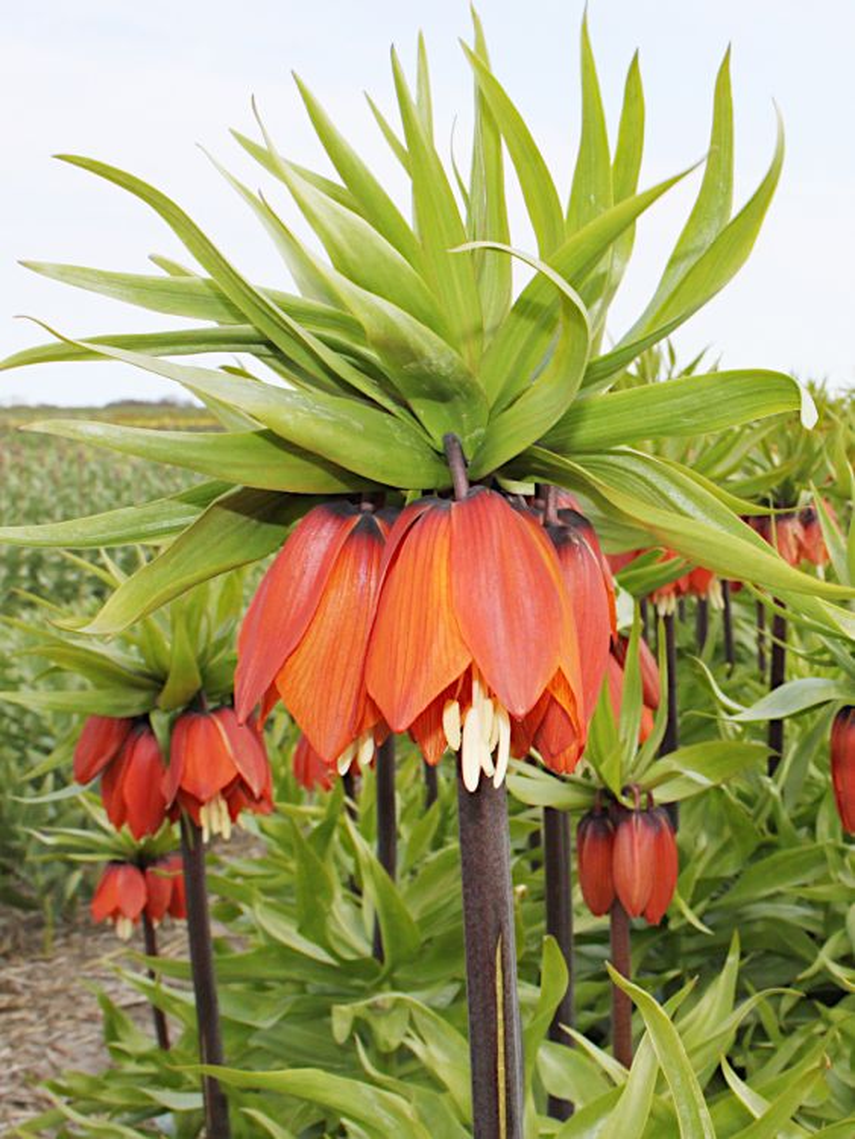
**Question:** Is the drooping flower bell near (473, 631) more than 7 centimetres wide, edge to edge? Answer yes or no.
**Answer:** no

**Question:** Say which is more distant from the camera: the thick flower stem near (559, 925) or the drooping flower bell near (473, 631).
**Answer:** the thick flower stem

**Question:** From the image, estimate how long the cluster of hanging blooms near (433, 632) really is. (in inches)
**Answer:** 3 inches

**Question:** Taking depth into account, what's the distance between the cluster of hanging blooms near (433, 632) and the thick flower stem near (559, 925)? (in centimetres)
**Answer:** 32 centimetres

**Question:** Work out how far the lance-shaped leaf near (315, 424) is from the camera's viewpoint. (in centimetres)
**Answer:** 39 centimetres

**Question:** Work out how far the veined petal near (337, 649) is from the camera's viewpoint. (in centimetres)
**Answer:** 41 centimetres

